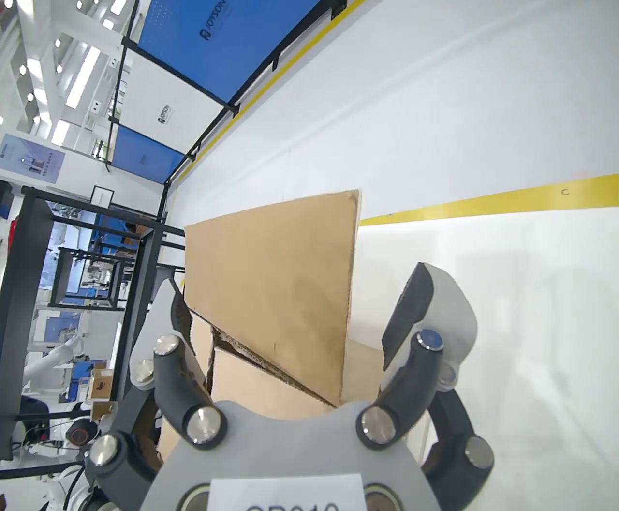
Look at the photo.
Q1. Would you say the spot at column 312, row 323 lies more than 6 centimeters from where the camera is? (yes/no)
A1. yes

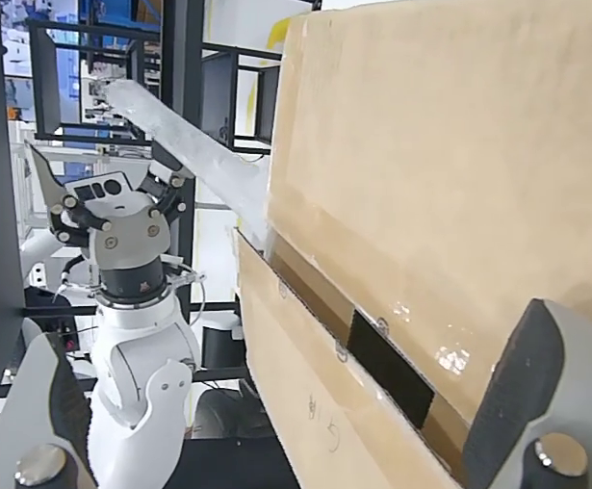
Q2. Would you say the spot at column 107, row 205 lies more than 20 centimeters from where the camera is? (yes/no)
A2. yes

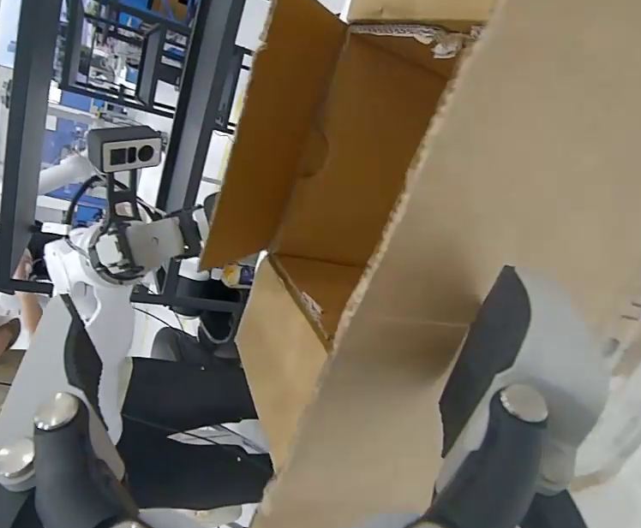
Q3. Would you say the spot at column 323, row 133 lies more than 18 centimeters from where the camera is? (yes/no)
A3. yes

